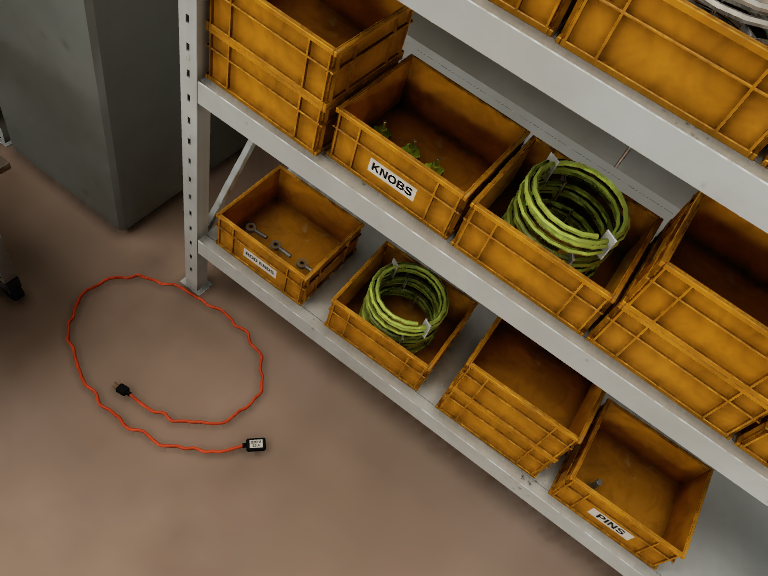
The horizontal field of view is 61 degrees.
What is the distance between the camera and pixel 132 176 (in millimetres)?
2224

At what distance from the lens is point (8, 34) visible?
6.423 ft

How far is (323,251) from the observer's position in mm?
2172

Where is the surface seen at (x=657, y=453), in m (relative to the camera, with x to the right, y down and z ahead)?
(0.814, 0.493, 1.959)

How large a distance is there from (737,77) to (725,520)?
153.3 centimetres

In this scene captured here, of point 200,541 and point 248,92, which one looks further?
point 200,541

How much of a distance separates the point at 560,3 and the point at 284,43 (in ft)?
2.002

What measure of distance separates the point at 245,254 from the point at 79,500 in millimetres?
849

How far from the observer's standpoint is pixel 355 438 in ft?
7.094

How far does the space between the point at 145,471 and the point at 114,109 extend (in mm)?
1077

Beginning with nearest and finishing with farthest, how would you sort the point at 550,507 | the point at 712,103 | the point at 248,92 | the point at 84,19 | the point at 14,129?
the point at 712,103 → the point at 248,92 → the point at 84,19 → the point at 550,507 → the point at 14,129

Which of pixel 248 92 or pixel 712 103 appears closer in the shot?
pixel 712 103

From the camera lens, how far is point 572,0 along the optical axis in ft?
3.471

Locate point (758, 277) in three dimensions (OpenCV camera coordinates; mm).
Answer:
(804, -23, 1413)

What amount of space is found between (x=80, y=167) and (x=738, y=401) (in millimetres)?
2071

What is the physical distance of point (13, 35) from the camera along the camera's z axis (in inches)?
76.55

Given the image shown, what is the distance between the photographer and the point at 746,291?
139.6 cm

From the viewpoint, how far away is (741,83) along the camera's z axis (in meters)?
0.925

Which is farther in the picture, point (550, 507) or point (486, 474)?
point (486, 474)

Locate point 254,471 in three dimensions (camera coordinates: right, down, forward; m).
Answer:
(-0.399, 0.565, 2.028)

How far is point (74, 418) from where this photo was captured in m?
1.992

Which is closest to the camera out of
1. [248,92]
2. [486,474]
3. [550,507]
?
[248,92]

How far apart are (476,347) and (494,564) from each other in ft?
2.289
